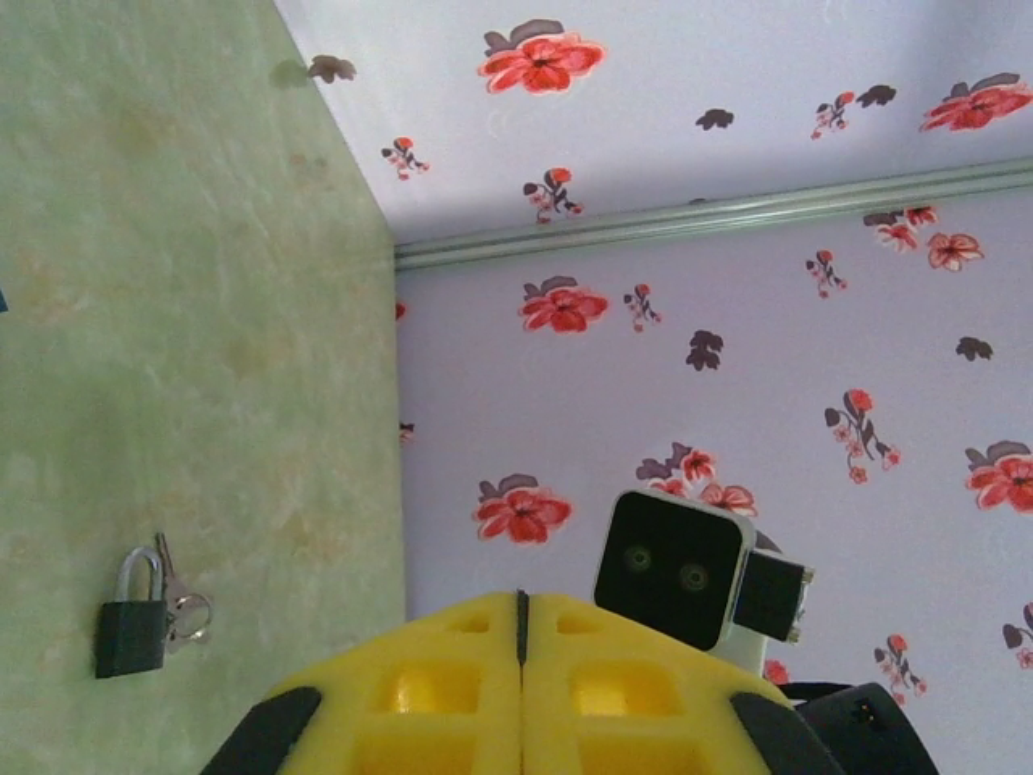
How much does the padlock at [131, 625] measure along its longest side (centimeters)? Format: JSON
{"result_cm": 5}
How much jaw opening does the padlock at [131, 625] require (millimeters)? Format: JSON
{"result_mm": 28}
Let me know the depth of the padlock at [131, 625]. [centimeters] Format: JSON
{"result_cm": 25}
